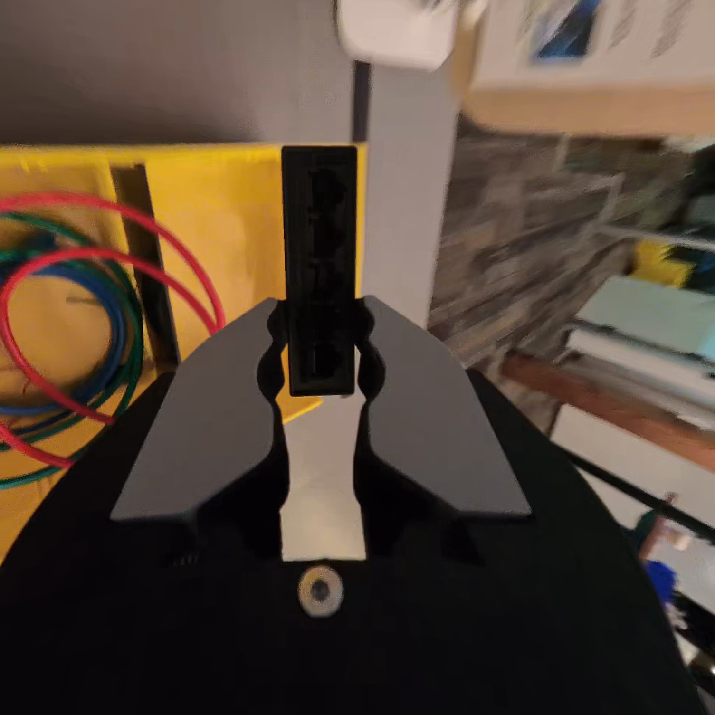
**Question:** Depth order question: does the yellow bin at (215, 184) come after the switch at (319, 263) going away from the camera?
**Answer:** yes

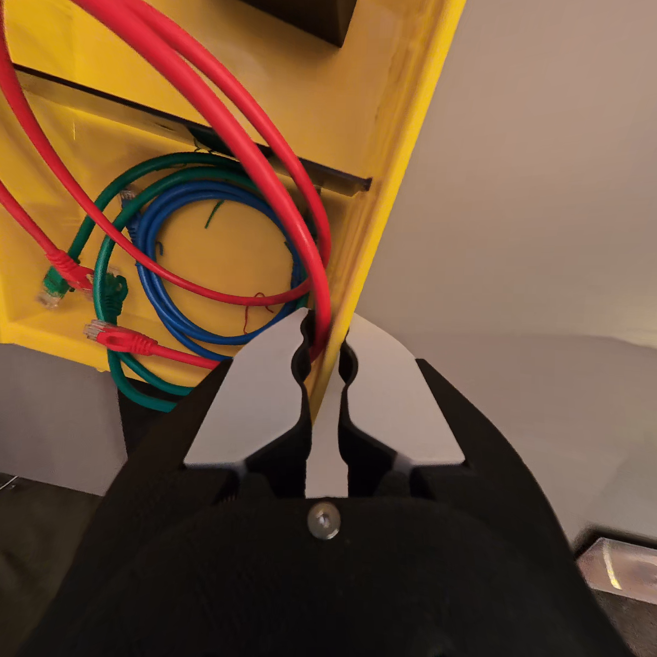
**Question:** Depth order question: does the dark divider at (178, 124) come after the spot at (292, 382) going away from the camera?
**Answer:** yes

